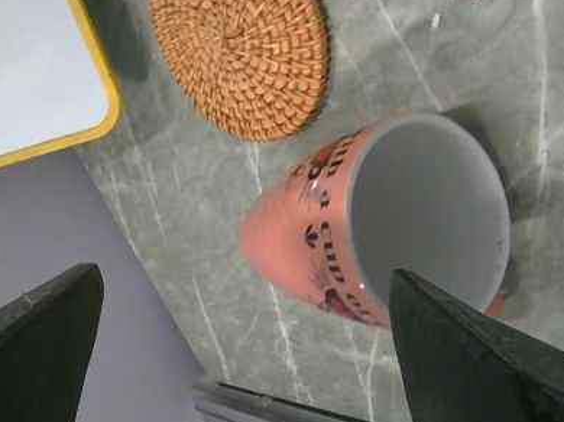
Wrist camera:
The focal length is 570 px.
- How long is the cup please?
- I make the cup about 3.9 inches.
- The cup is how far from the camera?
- It's roughly 7.0 inches from the lens.
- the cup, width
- I'd estimate 2.3 inches.
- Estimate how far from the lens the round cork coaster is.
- About 8.9 inches from the camera.
